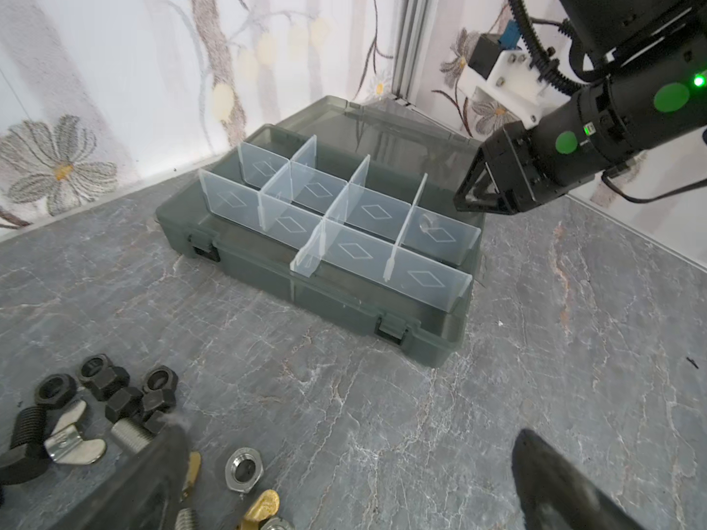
If you had to point to where the silver nut @ (245, 468) is, would you point right or left of centre?
Answer:
left
Suppose each object is pasted where the other one was. Is the brass wing nut @ (262, 509) now to the left or right of the black bolt @ (24, 437)?
Answer:
left
Because of the silver nut @ (245, 468), which side of the frame is the safe lane, right or left?
Answer:
right
Viewed from the camera, which direction does the black bolt @ (24, 437) move if it trades places with the brass wing nut @ (262, 509): left or right?
Answer:
right
